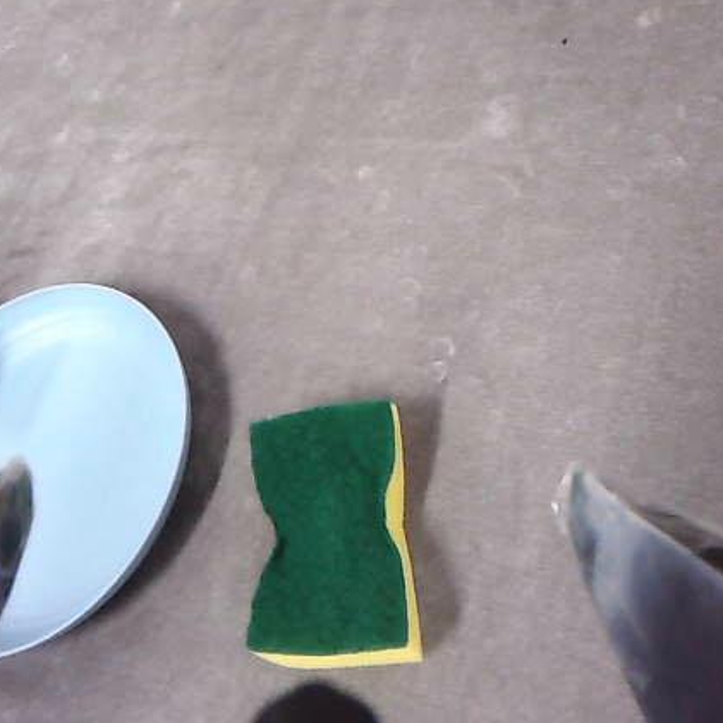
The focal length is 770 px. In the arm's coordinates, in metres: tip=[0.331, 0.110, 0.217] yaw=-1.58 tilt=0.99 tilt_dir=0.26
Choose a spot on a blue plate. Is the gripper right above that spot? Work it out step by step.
Blue plate: pixel (67, 382)
Where the gripper would land: (501, 678)
Gap right in the image ≈ -0.223 m
Gap up in the image ≈ 0.165 m
Image right, in the arm's axes = (cos(yaw), sin(yaw)) = (cos(-1.58), sin(-1.58)) = (-0.009, -1.000)
Image up, in the arm's axes = (-sin(yaw), cos(yaw)) = (1.000, -0.009)
Move = gap right × image right + gap up × image up = -0.223 × (-0.009, -1.000) + 0.165 × (1.000, -0.009) = (0.167, 0.222) m
Target = tip + move = (0.331, 0.110) + (0.167, 0.222) = (0.498, 0.332) m
Distance to move = √(0.167² + 0.222²) = 0.278 m
Lined up (within 0.02 m)? 0.278 ≥ 0.02, so no
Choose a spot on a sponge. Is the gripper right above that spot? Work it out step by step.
Sponge: pixel (334, 603)
Where the gripper would land: (501, 678)
Gap right in the image ≈ -0.055 m
Gap up in the image ≈ 0.023 m
Image right, in the arm's axes = (cos(yaw), sin(yaw)) = (cos(-1.58), sin(-1.58)) = (-0.009, -1.000)
Image up, in the arm's axes = (-sin(yaw), cos(yaw)) = (1.000, -0.009)
Move = gap right × image right + gap up × image up = -0.055 × (-0.009, -1.000) + 0.023 × (1.000, -0.009) = (0.023, 0.055) m
Target = tip + move = (0.331, 0.110) + (0.023, 0.055) = (0.354, 0.165) m
Distance to move = √(0.023² + 0.055²) = 0.060 m
Lined up (within 0.02 m)? 0.060 ≥ 0.02, so no
